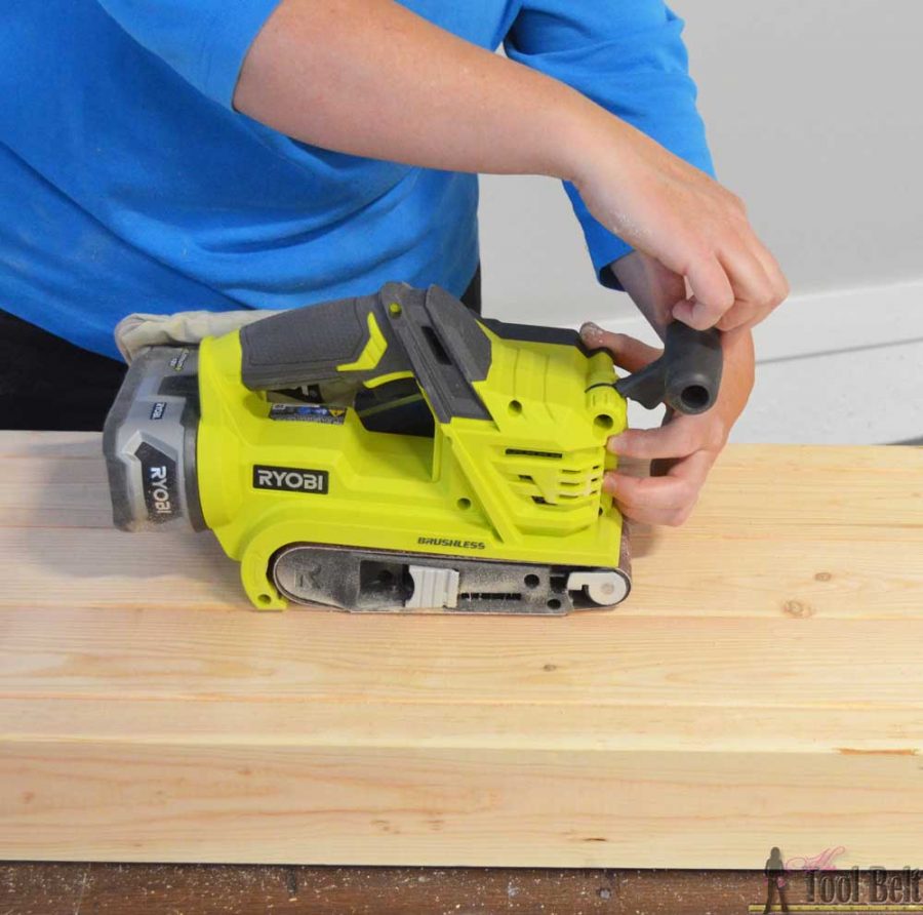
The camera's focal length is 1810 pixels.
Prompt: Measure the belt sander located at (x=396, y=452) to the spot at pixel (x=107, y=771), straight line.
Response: 24.6cm

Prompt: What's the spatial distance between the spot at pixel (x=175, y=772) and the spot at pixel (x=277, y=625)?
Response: 10.8cm

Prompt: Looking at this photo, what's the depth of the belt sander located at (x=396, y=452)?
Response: 107.0cm

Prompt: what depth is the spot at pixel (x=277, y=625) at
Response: 105.8cm

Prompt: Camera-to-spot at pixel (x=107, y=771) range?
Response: 100.0cm

